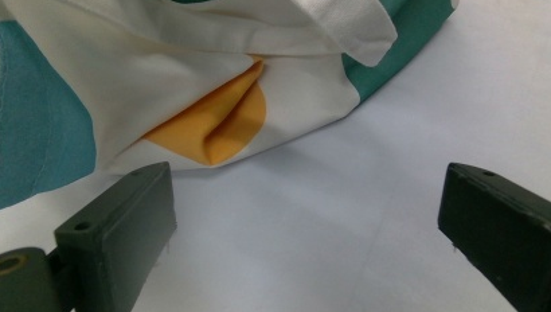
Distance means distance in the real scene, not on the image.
Based on this photo, what's the distance between the spot at pixel (77, 133) and the spot at pixel (225, 175)?
Somewhere around 0.085 meters.
When you look at this picture and think about how far things are from the camera, which would you say is nearer, the spot at pixel (422, 284) or the spot at pixel (284, 160)?
Pretty sure it's the spot at pixel (422, 284).
Compute the depth of the spot at pixel (77, 133) in camera coordinates.
Roughly 0.144 meters from the viewpoint.
Which sits further from the lens, the spot at pixel (225, 175) or the spot at pixel (42, 86)?
It would be the spot at pixel (225, 175).
Please give distance of the spot at pixel (327, 272) from the spot at pixel (42, 86).
Looks like 0.154 meters.
distance the spot at pixel (139, 71) and the spot at pixel (284, 160)
I'd say 0.101 meters.
